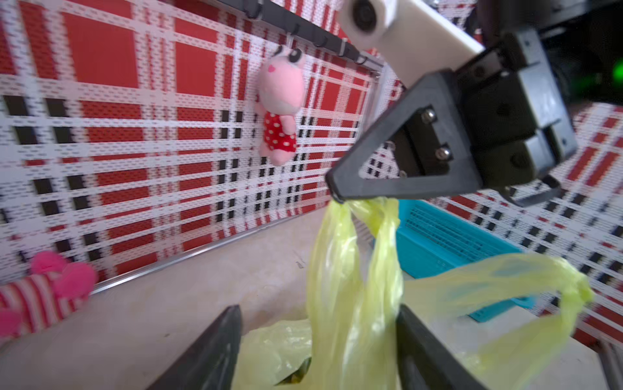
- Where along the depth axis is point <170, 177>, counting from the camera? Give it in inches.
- 16.6 inches
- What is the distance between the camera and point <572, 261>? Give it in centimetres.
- 52.1 centimetres
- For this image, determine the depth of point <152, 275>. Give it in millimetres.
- 412 millimetres
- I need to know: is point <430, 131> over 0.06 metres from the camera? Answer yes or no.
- yes
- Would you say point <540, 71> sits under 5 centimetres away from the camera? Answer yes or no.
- no
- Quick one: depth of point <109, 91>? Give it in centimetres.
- 30.8 centimetres
